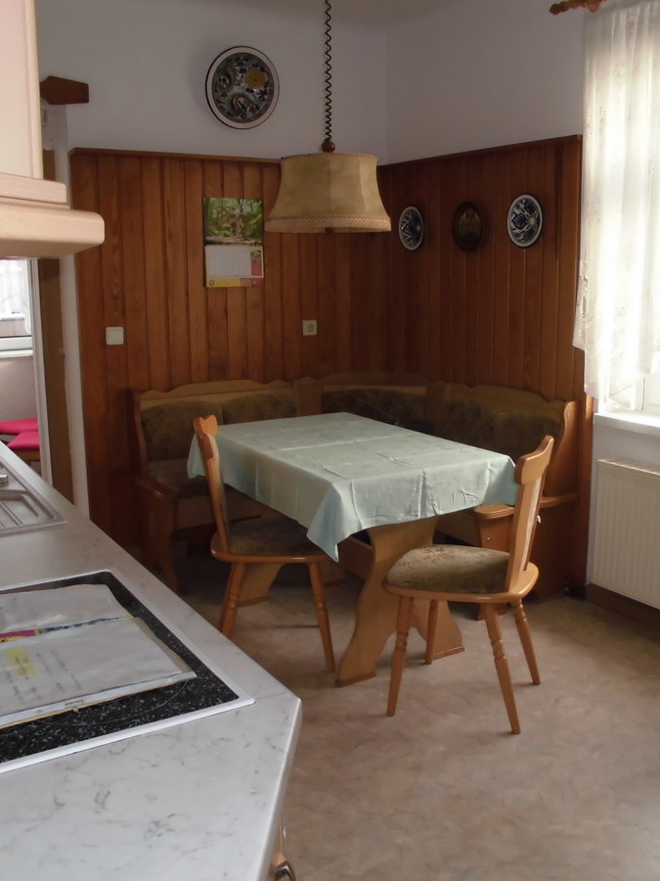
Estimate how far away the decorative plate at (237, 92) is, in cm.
431.7
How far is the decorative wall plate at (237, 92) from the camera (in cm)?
431.7
